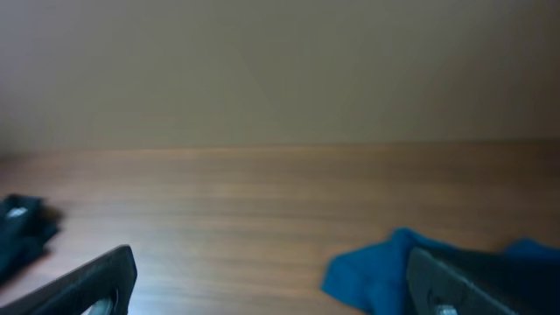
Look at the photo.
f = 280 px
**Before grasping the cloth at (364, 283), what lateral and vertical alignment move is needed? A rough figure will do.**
Right by 0.13 m, down by 0.28 m

